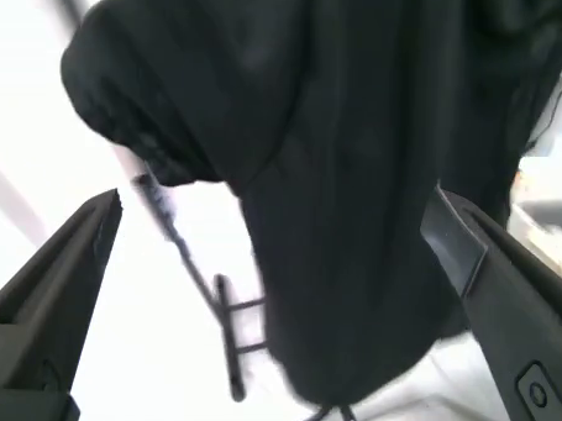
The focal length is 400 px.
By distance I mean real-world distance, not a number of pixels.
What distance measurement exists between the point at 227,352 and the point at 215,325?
104 millimetres

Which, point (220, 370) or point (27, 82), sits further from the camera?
point (220, 370)

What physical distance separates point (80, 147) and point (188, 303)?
1.926 ft

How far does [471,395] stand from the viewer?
1.118 meters

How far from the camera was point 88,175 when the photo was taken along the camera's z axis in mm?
1106

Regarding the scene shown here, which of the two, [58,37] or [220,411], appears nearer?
[58,37]

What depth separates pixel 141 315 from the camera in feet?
4.146

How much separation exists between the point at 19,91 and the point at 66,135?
0.148m

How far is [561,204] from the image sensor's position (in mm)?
1116

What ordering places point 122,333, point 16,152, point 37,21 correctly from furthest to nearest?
point 122,333 → point 16,152 → point 37,21

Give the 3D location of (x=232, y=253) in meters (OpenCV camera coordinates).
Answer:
(-0.171, 0.150, 1.406)

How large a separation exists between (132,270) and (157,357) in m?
0.317

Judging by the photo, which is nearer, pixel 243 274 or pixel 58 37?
pixel 58 37

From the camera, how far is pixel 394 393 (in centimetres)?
112.5

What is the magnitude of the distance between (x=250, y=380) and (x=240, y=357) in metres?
0.073

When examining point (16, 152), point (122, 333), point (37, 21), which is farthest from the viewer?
point (122, 333)

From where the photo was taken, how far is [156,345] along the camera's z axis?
3.984 feet

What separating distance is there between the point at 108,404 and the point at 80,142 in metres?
0.751

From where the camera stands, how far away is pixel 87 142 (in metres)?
1.020

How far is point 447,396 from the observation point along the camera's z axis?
1118mm

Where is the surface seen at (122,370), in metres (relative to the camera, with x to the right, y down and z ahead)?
(-0.476, 0.483, 1.169)

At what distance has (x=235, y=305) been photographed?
4.260ft

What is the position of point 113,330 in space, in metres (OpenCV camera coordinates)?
(-0.535, 0.381, 1.236)
